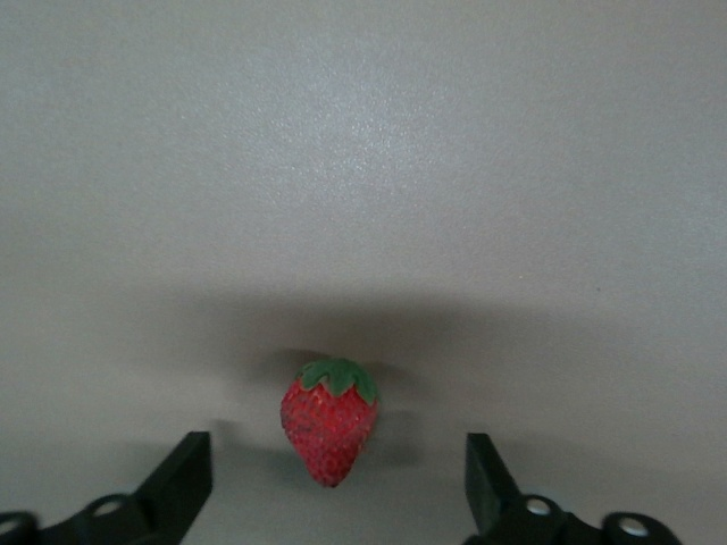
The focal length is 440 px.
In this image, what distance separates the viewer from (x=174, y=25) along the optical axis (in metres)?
0.146

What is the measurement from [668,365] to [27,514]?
198mm

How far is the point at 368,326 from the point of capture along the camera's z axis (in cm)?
15.7

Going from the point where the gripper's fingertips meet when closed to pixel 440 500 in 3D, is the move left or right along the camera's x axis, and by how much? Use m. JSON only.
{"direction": "right", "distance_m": 0.038}

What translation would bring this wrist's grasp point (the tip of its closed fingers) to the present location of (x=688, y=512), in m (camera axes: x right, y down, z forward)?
(0.131, 0.026, 0.000)

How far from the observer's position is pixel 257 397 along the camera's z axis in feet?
0.522

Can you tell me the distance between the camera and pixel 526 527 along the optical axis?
3.83 inches

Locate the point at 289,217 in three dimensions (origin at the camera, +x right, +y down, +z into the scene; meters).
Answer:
(-0.027, -0.021, 0.153)

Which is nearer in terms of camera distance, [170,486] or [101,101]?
[170,486]

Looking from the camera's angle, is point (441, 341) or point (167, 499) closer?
point (167, 499)

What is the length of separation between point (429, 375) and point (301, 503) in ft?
0.224

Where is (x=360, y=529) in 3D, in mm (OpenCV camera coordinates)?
(-2, 95, 164)

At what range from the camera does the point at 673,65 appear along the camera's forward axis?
0.148 m

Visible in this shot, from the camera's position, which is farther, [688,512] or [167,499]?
[688,512]

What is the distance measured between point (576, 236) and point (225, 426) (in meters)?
0.143

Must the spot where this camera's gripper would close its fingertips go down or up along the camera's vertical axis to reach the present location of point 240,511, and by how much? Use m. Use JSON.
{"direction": "down", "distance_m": 0.025}

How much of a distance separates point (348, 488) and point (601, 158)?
0.149m

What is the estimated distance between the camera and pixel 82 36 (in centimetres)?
14.7

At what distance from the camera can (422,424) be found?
6.32 inches

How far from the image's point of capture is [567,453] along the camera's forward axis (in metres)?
0.162

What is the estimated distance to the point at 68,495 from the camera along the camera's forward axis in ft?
0.533

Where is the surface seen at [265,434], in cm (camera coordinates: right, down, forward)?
(-3.7, 5.7, 16.1)

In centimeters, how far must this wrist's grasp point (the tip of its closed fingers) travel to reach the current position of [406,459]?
2.5

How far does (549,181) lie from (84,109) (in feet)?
0.529

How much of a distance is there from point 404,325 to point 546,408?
0.200 ft
